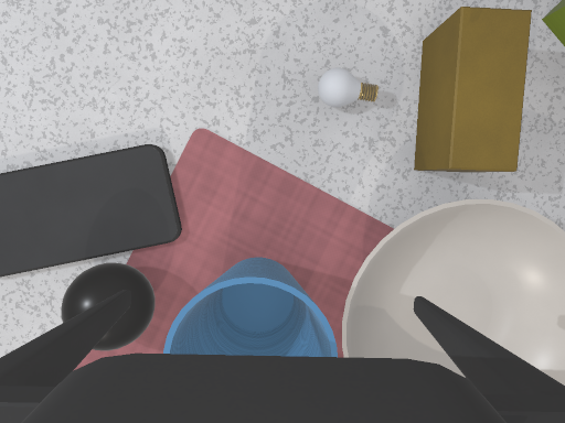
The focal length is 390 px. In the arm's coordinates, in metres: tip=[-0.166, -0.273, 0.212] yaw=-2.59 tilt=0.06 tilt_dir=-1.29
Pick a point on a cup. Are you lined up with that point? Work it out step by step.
Cup: pixel (252, 316)
Spot straight below the gripper: (272, 241)
Gap right in the image ~ -0.013 m
Gap up in the image ~ -0.056 m
Image right, in the arm's axes = (cos(yaw), sin(yaw)) = (cos(-2.59), sin(-2.59)) = (-0.852, -0.524)
Image up, in the arm's axes = (-sin(yaw), cos(yaw)) = (0.524, -0.852)
Move = gap right * image right + gap up * image up = -0.013 * (-0.852, -0.524) + (-0.056) * (0.524, -0.852) = (-0.018, 0.055) m
Target = tip + move = (-0.166, -0.273) + (-0.018, 0.055) = (-0.184, -0.218) m
Length of the move = sqrt((-0.018)**2 + 0.055**2) = 0.058 m
Lined up (within 0.02 m)? 0.058 >= 0.02, so no
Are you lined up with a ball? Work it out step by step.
Ball: pixel (105, 286)
Spot straight below the gripper: (272, 241)
Gap right in the image ~ -0.101 m
Gap up in the image ~ -0.021 m
Image right, in the arm's axes = (cos(yaw), sin(yaw)) = (cos(-2.59), sin(-2.59)) = (-0.852, -0.524)
Image up, in the arm's axes = (-sin(yaw), cos(yaw)) = (0.524, -0.852)
Move = gap right * image right + gap up * image up = -0.101 * (-0.852, -0.524) + (-0.021) * (0.524, -0.852) = (0.075, 0.071) m
Target = tip + move = (-0.166, -0.273) + (0.075, 0.071) = (-0.091, -0.202) m
Length of the move = sqrt(0.075**2 + 0.071**2) = 0.103 m
Lined up (within 0.02 m)? 0.103 >= 0.02, so no
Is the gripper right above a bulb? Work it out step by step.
Bulb: pixel (344, 88)
Spot straight below the gripper: (272, 241)
Gap right in the image ~ 0.045 m
Gap up in the image ~ 0.106 m
Image right, in the arm's axes = (cos(yaw), sin(yaw)) = (cos(-2.59), sin(-2.59)) = (-0.852, -0.524)
Image up, in the arm's axes = (-sin(yaw), cos(yaw)) = (0.524, -0.852)
Move = gap right * image right + gap up * image up = 0.045 * (-0.852, -0.524) + 0.106 * (0.524, -0.852) = (0.017, -0.114) m
Target = tip + move = (-0.166, -0.273) + (0.017, -0.114) = (-0.149, -0.387) m
Length of the move = sqrt(0.017**2 + (-0.114)**2) = 0.115 m
Lined up (within 0.02 m)? 0.115 >= 0.02, so no
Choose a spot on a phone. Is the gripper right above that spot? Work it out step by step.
Phone: pixel (86, 208)
Spot straight below the gripper: (272, 241)
Gap right in the image ~ -0.130 m
Gap up in the image ~ 0.023 m
Image right, in the arm's axes = (cos(yaw), sin(yaw)) = (cos(-2.59), sin(-2.59)) = (-0.852, -0.524)
Image up, in the arm's axes = (-sin(yaw), cos(yaw)) = (0.524, -0.852)
Move = gap right * image right + gap up * image up = -0.130 * (-0.852, -0.524) + 0.023 * (0.524, -0.852) = (0.123, 0.049) m
Target = tip + move = (-0.166, -0.273) + (0.123, 0.049) = (-0.043, -0.224) m
Length of the move = sqrt(0.123**2 + 0.049**2) = 0.132 m
Lined up (within 0.02 m)? 0.132 >= 0.02, so no
